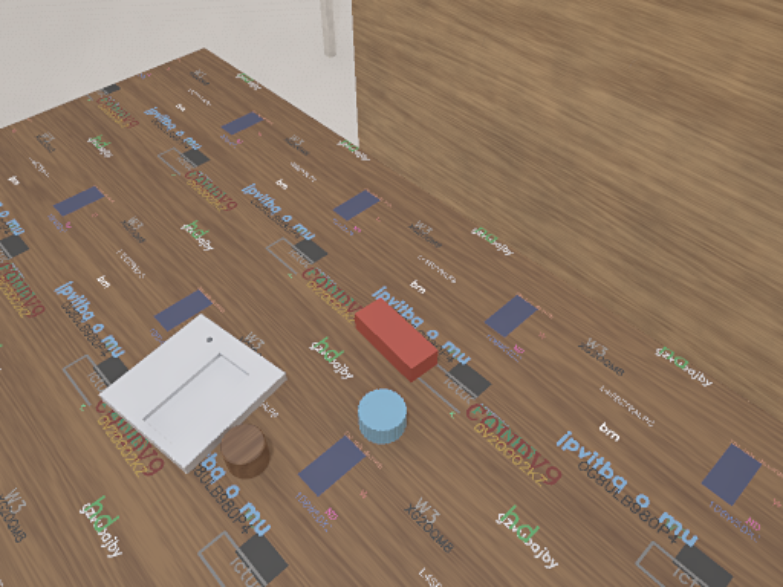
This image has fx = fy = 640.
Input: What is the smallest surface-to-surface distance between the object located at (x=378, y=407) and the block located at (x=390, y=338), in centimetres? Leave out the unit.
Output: 2
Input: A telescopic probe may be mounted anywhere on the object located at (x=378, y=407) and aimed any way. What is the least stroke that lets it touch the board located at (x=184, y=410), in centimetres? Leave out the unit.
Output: 6
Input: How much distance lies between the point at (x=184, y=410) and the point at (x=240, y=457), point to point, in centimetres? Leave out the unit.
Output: 7
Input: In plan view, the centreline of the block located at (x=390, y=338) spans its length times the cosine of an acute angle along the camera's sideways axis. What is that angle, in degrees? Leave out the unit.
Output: 50
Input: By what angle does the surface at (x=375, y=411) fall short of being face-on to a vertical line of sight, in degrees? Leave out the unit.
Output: 0
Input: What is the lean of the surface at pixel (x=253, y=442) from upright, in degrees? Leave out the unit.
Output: 90
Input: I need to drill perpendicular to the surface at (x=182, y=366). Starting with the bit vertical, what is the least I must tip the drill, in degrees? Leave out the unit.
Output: 0
